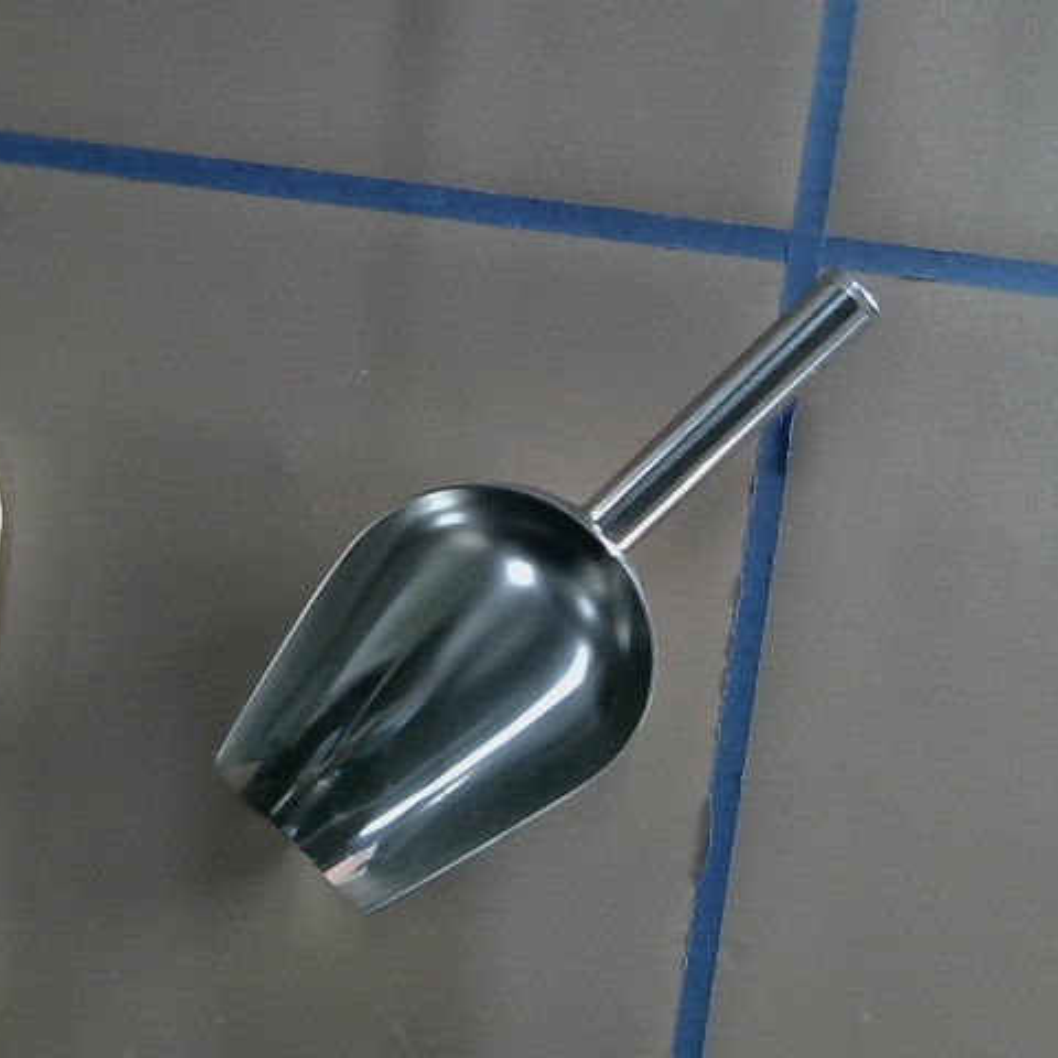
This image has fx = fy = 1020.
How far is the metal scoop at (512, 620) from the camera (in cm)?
30.3
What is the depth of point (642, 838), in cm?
33.3
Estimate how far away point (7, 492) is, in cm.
33.2
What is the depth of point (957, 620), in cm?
32.7
